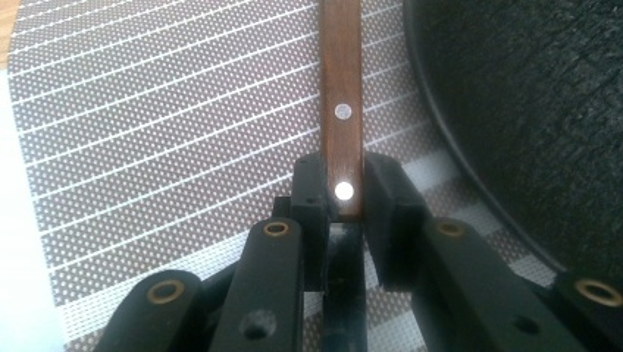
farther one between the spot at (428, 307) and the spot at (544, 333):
The spot at (428, 307).
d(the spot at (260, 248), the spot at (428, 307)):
4.0 centimeters.
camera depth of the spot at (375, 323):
9.8 centimeters.
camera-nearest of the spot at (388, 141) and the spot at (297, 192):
The spot at (297, 192).
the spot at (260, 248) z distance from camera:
6.7 centimeters.
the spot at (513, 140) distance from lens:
10.6 centimeters.
